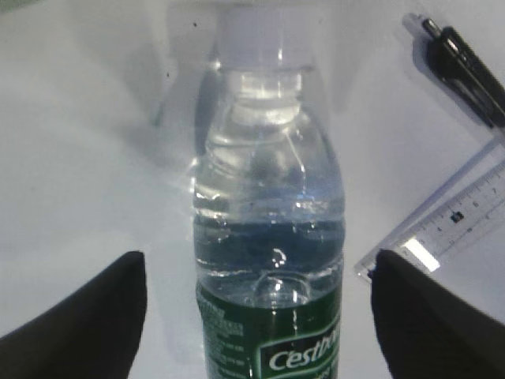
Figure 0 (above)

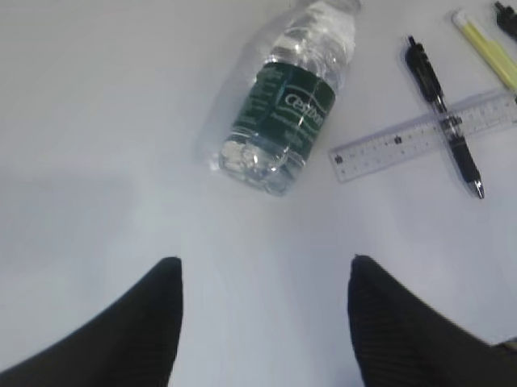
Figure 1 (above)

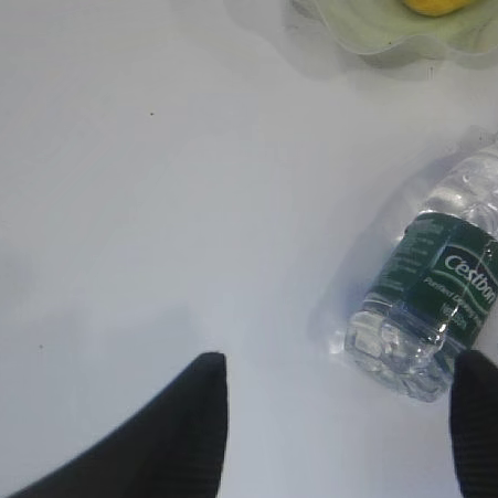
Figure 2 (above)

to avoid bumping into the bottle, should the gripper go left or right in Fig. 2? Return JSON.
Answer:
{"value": "left"}
